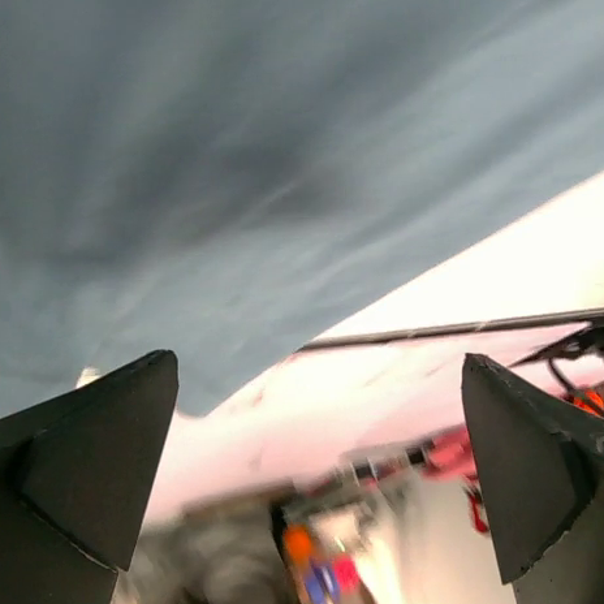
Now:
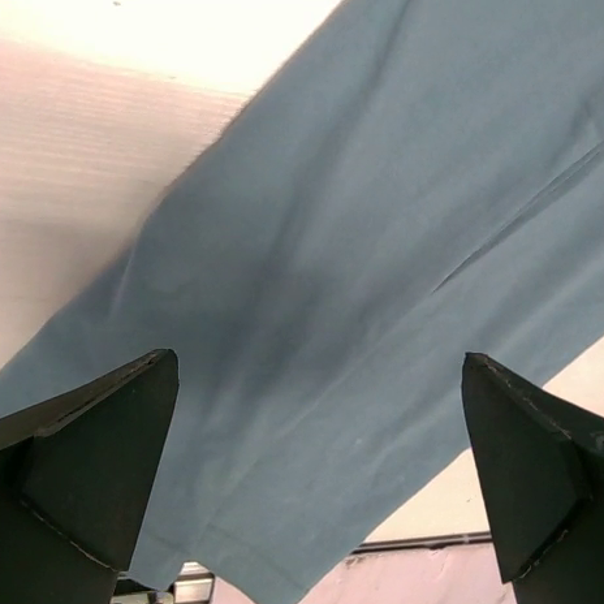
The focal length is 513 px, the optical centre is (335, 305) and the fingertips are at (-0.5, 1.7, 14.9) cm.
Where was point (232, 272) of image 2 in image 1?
out of view
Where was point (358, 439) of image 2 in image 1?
[304, 252]
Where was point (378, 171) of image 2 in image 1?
out of view
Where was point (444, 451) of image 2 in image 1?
[413, 266]
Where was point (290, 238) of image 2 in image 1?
out of view
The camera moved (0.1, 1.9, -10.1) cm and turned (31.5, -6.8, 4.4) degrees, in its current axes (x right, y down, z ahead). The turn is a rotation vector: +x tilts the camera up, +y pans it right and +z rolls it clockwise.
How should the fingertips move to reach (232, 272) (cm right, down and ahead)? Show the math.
Match in image 1: out of view, so can't triangulate
Depth ≈ 22.8 cm
Right of the camera = (x - centre x) * depth / focal length = (232 - 335) * 22.8 / 513 = -4.6 cm
Down from the camera = (y - centre y) * depth / focal length = (272 - 305) * 22.8 / 513 = -1.5 cm
Offset = (right, down, depth) - fingertips = (-4.6, -1.5, 22.8) - (-0.5, 1.7, 14.9) = (-4.1, -3.2, 7.9) cm
Between the fingers? no
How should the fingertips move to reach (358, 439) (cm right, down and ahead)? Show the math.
Match in image 1: (304, 252)
Lens distortion: small
Without the rotation = (304, 252) rotated by (-31.5, 6.8, -4.4) degrees = (374, 551)
Disparity in y = 551 - 439 = 112 px
Pixels from centre = 551 - 305 = 246 px
Depth = (focal length * move down - pixels from centre * move ahead) / disparity = (513 * 1.9 - 246 * (-10.1)) / 112 = (974.7 - (-2484.6)) / 112 = 3459.3 / 112 = 30.9 cm
Right of the camera = (x - centre x) * depth / focal length = (358 - 335) * 30.9 / 513 = 1.4 cm
Down from the camera = (y - centre y) * depth / focal length = (439 - 305) * 30.9 / 513 = 8.1 cm
Offset = (right, down, depth) - fingertips = (1.4, 8.1, 30.9) - (-0.5, 1.7, 14.9) = (1.9, 6.4, 16.0) cm
Between the fingers? no
